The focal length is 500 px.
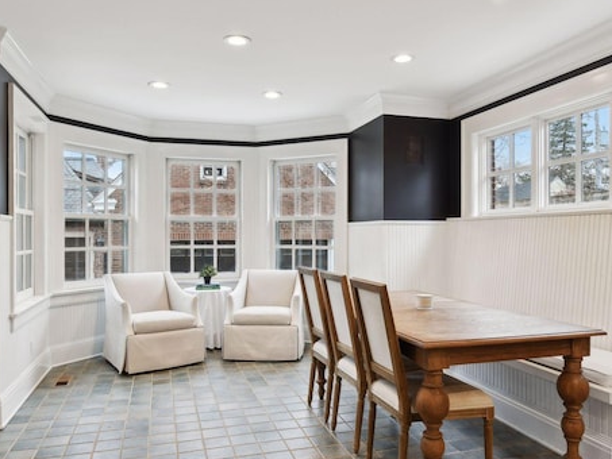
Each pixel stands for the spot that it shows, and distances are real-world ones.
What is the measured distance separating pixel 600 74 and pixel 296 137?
3.24m

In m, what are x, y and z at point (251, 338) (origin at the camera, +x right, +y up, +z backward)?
(-0.52, -1.05, -4.84)

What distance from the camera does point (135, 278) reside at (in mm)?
5025

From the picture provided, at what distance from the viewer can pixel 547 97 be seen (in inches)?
145

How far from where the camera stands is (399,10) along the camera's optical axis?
9.63 ft

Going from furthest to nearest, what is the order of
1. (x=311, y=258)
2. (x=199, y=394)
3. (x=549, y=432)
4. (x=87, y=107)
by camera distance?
(x=311, y=258) → (x=87, y=107) → (x=199, y=394) → (x=549, y=432)

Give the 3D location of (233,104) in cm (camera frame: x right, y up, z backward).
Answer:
(-72, 123, -498)

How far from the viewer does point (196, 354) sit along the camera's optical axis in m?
4.70

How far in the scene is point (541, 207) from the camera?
3.86 metres

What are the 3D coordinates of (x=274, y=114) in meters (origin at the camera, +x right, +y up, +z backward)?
(-0.33, 1.23, -5.38)

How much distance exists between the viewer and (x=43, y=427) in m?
3.23

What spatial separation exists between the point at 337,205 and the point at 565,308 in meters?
2.68

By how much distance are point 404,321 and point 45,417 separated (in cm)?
252

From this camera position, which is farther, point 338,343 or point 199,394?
point 199,394

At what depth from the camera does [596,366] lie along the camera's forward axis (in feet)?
8.84

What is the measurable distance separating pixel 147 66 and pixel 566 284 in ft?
11.3

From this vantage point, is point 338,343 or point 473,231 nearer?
point 338,343

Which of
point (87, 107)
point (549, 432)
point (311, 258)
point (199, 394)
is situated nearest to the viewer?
point (549, 432)

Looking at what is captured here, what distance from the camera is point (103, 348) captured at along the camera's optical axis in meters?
5.08

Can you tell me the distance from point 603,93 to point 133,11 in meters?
2.96

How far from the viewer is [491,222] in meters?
4.21

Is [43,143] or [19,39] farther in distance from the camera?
[43,143]

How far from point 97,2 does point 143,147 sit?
287cm
